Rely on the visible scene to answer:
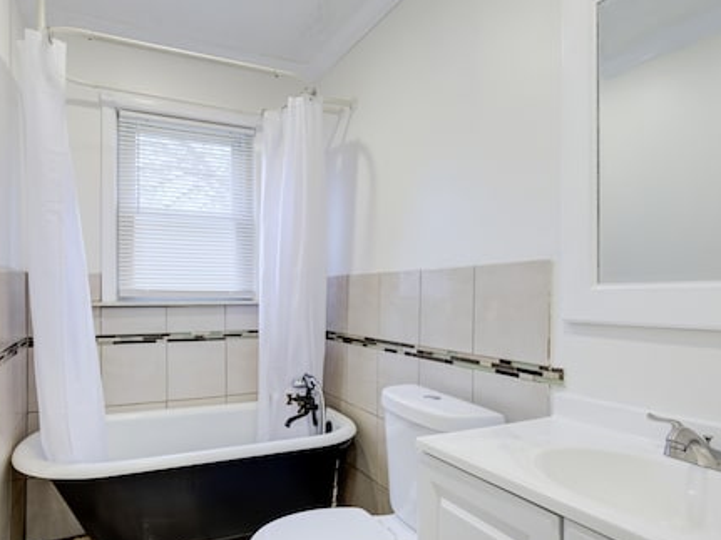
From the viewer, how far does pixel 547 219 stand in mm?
1407

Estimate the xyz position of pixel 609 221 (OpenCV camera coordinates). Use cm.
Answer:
(64, -12, 127)

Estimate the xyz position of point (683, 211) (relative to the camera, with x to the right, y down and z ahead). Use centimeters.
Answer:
(76, -14, 117)

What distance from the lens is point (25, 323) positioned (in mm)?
2209

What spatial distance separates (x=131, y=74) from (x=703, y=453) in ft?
9.04

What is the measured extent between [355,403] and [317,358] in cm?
29

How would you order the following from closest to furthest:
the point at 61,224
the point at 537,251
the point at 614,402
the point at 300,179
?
the point at 614,402, the point at 537,251, the point at 61,224, the point at 300,179

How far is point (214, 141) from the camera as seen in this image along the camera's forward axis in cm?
271

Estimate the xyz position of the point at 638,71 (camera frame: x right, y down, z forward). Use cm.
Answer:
(71, -51, 127)

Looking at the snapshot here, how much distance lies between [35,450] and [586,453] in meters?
2.00

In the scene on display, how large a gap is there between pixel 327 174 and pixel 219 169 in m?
0.61

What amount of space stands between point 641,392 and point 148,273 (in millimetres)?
2274

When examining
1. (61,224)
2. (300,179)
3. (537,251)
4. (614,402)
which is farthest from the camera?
(300,179)

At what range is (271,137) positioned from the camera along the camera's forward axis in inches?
96.7

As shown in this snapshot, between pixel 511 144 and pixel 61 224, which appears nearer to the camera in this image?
pixel 511 144

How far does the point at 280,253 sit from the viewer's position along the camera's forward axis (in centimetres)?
237

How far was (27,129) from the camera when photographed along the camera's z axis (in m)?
1.82

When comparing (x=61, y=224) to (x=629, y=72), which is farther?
(x=61, y=224)

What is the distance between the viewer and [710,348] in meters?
1.05

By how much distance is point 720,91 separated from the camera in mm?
1116

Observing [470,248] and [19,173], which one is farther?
[19,173]

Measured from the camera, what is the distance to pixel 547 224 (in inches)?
55.3

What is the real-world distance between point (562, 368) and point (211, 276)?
6.39 ft
